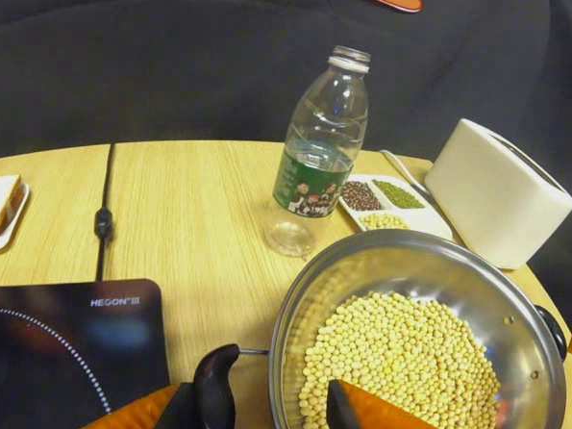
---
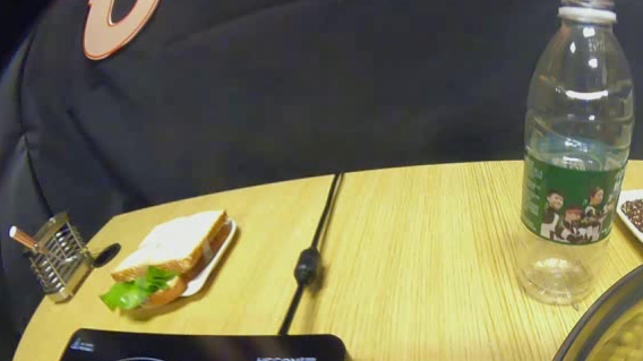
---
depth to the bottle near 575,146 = 152mm
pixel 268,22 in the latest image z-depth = 467mm
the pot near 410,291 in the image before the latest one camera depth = 268mm
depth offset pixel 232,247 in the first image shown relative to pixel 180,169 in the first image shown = -99mm
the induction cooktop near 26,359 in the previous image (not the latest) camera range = 119mm
